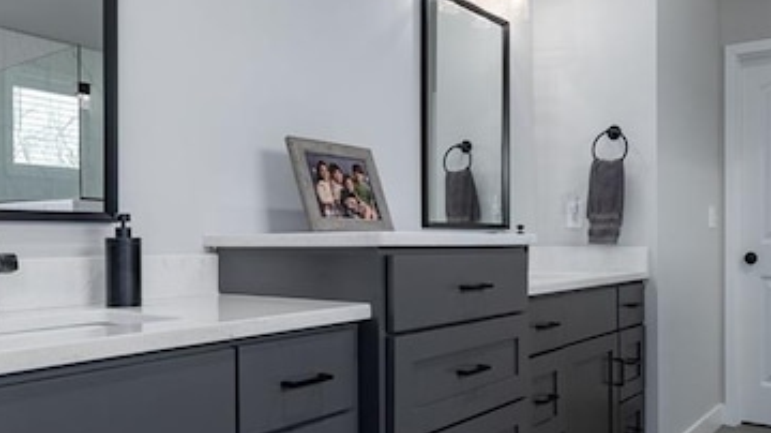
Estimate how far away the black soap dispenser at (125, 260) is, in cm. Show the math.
Edges: (123, 213), (123, 308)
True size ≈ 21.3 cm
Size in pixels = 308 - 213 = 95 px
Focal length ≈ 720 px
Depth = focal length × true size / size in pixels = 720 × 21.3 / 95 = 161.4 cm
